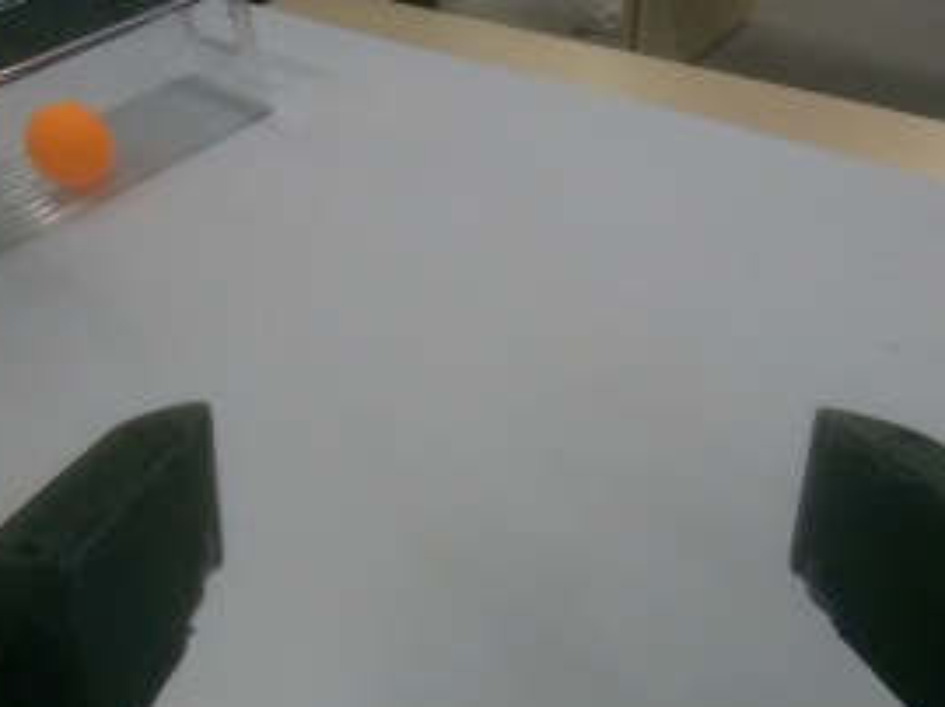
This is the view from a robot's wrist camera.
Prompt: The orange ball less wide than 50mm? Reply YES or NO.
Response: YES

